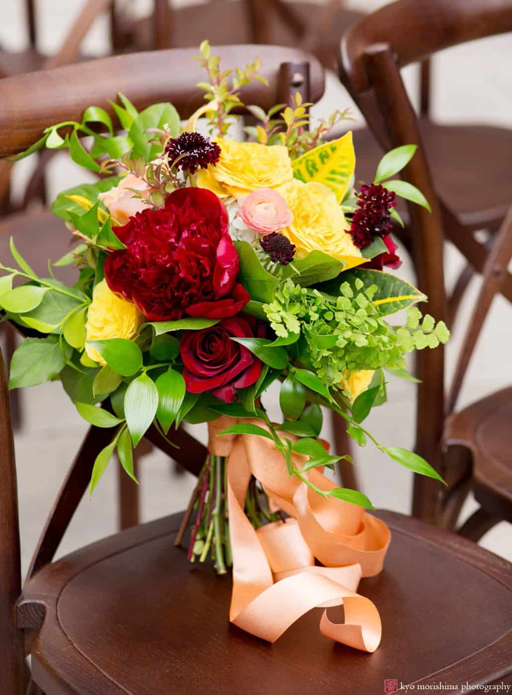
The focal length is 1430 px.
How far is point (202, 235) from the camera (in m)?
1.19
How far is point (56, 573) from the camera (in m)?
1.39
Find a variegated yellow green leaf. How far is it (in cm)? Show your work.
Position in the image: (384, 288)
Opposite edges: (322, 284), (425, 300)
Size in pixels = √((425 − 322)² + (300 − 284)²) = 104 px
Actual size ≈ 9.1 cm
Distance = focal length × actual size / size in pixels = 1430 × 9.1 / 104 = 125.1 cm
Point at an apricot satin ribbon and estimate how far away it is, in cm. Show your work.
Position in the image: (296, 548)
Opposite edges: (221, 418), (363, 650)
Size in pixels = √((363 − 221)² + (650 − 418)²) = 272 px
Actual size ≈ 24.7 cm
Distance = focal length × actual size / size in pixels = 1430 × 24.7 / 272 = 129.9 cm
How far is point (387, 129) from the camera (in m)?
1.61
